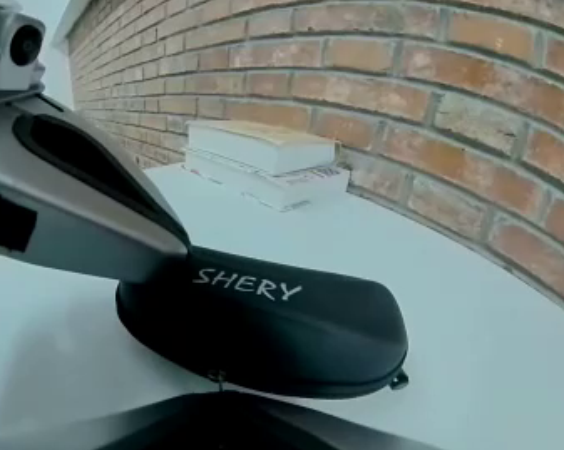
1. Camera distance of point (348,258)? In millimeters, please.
258 millimeters
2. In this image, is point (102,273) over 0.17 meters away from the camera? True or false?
false
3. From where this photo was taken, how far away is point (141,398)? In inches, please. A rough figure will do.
4 inches
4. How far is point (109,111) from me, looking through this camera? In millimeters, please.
1110 millimeters
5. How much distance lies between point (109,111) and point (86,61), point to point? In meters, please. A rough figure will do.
0.56 meters
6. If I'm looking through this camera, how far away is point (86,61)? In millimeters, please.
1208 millimeters
